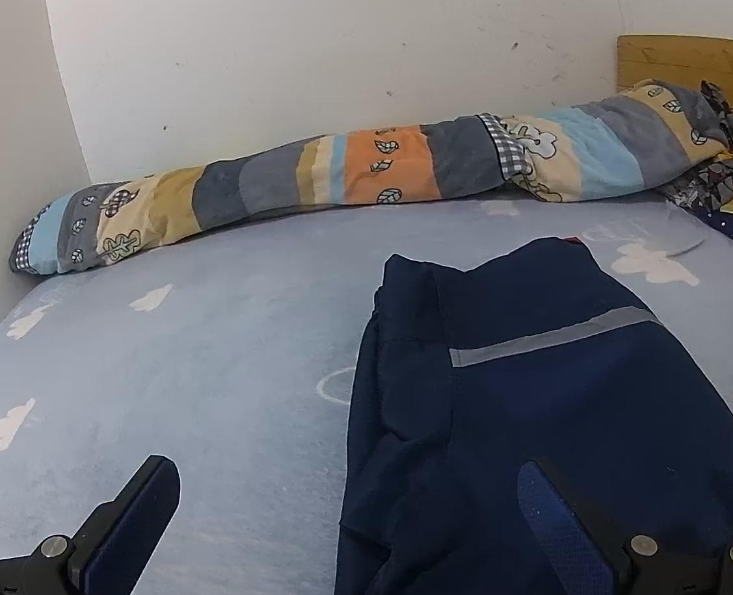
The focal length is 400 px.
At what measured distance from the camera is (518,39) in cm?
103.6

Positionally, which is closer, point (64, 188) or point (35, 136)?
point (35, 136)

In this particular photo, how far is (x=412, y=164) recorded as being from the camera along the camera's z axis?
714 mm

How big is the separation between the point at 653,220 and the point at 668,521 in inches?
24.03

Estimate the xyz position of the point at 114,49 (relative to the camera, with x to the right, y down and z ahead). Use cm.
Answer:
(-83.1, -88.2, 96.5)

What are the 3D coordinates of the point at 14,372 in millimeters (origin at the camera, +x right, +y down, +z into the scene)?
(-577, 103, 459)

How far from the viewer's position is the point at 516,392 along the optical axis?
0.245m

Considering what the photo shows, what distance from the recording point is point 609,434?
0.631 ft

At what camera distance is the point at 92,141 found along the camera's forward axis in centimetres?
112.7

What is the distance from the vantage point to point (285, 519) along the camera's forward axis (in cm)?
22.9

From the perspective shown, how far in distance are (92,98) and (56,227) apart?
63.2cm

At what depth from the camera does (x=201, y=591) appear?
18.1cm

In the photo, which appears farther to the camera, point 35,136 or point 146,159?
point 146,159

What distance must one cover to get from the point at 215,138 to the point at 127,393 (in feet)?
3.462

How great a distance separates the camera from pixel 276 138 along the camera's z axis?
1199 millimetres

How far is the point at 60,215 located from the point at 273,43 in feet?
2.593

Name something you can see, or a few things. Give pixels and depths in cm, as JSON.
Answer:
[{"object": "bed sheet", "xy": [159, 376], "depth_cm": 38.9}]
